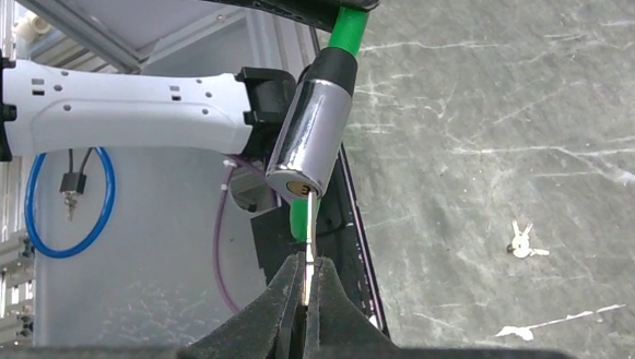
Input: What's the z-distance of point (559, 276) from the camera? A rough figure will do. Reply in plain English.
Output: About 0.44 meters.
Input: Work out how far point (131, 232) is from the camera's viewpoint. A rough figure will do. Reply in plain English.
Output: 0.66 meters from the camera.
Input: camera to point (625, 40) distance pls
A rough figure will do. Reply in plain English.
Output: Close to 0.49 meters.
